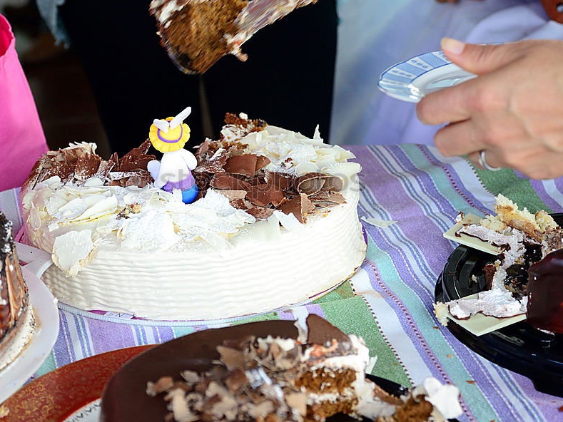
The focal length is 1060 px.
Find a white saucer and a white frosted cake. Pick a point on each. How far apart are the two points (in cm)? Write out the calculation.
White saucer: at (421, 76), depth ≈ 94.7 cm
White frosted cake: at (207, 240), depth ≈ 95.5 cm
Difference across the image ≈ 24.1 cm
Depth difference = 95.5 − 94.7 = 0.8 cm
Total distance = √(difference across the image² + depth difference²) = √(24.1² + 0.8²) = 24.1 cm
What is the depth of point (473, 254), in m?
1.003
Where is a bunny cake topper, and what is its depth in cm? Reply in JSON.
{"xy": [173, 156], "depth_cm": 102.1}
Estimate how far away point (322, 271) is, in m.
1.007
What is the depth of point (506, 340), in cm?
88.7
